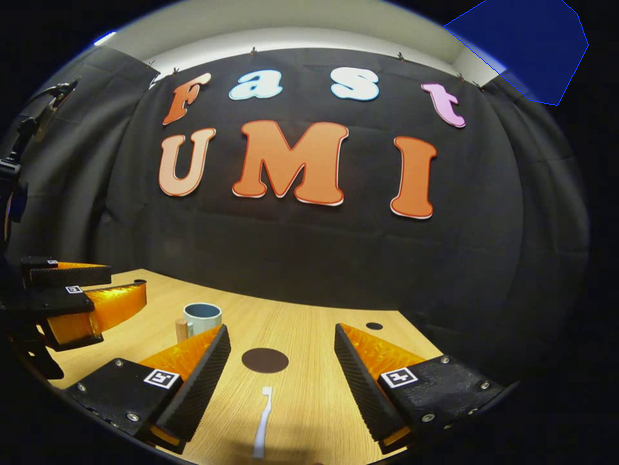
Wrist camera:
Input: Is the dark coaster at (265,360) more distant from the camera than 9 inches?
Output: yes
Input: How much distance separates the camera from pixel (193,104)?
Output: roughly 26.3 inches
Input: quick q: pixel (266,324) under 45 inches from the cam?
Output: yes
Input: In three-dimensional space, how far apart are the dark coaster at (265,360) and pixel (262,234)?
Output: roughly 17.3 inches
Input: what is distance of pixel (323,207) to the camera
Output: roughly 25.1 inches
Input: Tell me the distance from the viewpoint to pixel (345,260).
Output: roughly 25.5 inches
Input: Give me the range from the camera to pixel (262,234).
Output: roughly 26.1 inches
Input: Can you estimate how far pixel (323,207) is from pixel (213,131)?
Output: roughly 21.5 inches
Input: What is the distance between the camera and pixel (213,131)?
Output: roughly 25.8 inches
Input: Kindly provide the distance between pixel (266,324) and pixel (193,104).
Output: roughly 41.7 inches
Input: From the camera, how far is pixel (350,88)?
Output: roughly 24.2 inches
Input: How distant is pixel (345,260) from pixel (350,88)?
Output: roughly 29.4 inches
